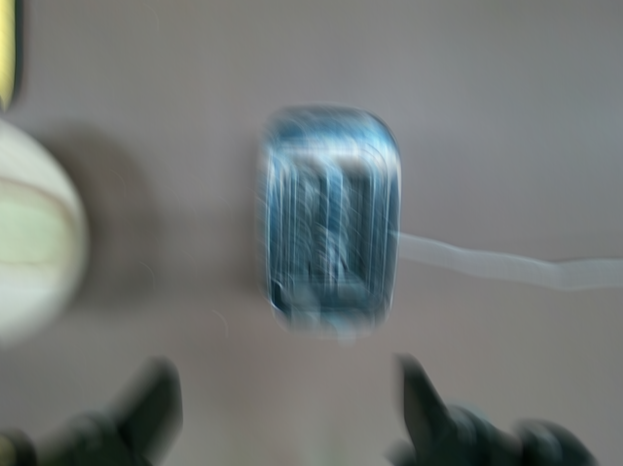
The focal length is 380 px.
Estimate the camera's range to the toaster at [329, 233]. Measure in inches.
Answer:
~17.3 inches
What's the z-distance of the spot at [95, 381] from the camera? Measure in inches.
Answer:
~25.8 inches
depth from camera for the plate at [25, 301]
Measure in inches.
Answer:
~23.5 inches
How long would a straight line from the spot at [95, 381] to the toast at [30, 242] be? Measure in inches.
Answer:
~10.3 inches
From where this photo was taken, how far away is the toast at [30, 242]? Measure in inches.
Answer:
~23.4 inches
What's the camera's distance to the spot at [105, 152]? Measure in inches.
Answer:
~23.2 inches
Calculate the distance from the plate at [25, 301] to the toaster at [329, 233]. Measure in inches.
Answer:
~20.4 inches
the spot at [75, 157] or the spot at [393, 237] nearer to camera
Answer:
The spot at [393, 237]
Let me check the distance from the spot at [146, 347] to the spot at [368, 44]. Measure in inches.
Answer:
~24.2 inches
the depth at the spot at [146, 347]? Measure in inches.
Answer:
~25.4 inches
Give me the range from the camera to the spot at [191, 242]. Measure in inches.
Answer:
~24.2 inches
